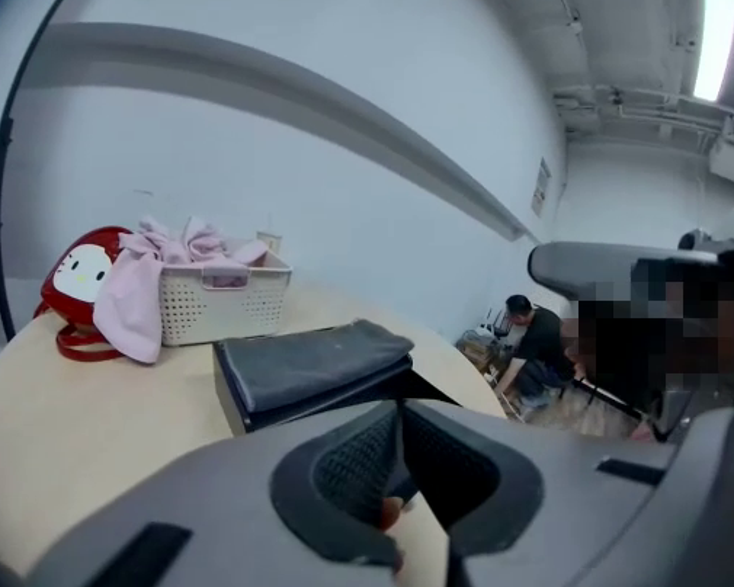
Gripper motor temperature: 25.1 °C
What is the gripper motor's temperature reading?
25.1 °C

Find which of the box at x=231, y=395 and the point at x=391, y=199 lies farther from the camera.
the point at x=391, y=199

Which has the larger depth value, the point at x=416, y=215 or the point at x=553, y=211?
the point at x=553, y=211

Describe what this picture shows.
A gripper is over a pale table with a basket of pink cloth, a red bag with a white cartoon face and a folded grey cloth on a dark box, while a person in dark clothes crouches in the background.

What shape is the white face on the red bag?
Roughly oval

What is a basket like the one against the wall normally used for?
Holding or storing things

